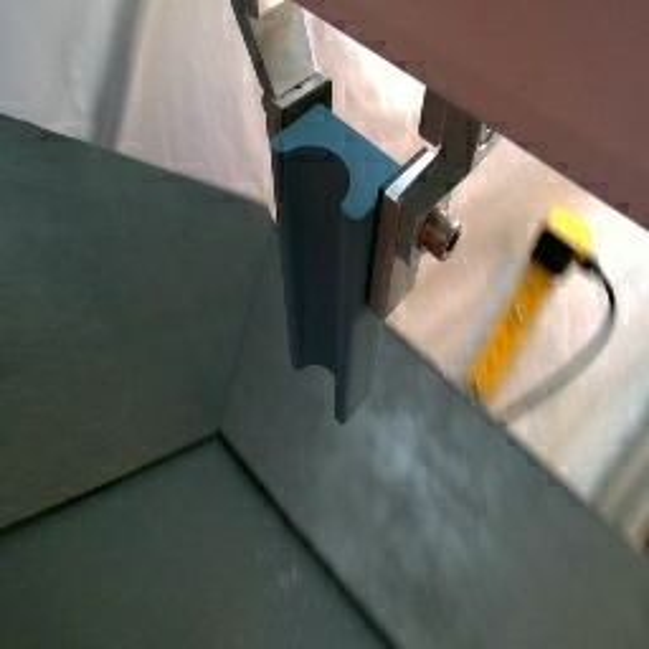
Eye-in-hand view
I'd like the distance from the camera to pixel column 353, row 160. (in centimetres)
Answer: 12 centimetres
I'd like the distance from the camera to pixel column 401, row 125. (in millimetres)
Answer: 555 millimetres
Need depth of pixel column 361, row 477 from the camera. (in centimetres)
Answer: 40 centimetres
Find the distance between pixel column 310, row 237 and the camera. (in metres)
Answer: 0.14 metres
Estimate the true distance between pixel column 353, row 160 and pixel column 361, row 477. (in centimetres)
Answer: 32 centimetres
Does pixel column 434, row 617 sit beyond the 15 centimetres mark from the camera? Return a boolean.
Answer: true
